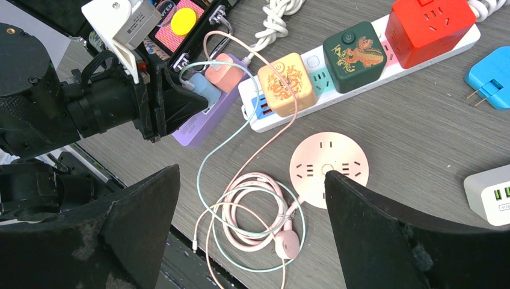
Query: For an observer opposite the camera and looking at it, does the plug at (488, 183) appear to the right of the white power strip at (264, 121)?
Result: no
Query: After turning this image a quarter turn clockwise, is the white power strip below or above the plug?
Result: above
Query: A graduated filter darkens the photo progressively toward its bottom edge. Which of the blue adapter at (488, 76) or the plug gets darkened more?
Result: the plug
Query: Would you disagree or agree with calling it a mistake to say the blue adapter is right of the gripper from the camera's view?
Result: disagree
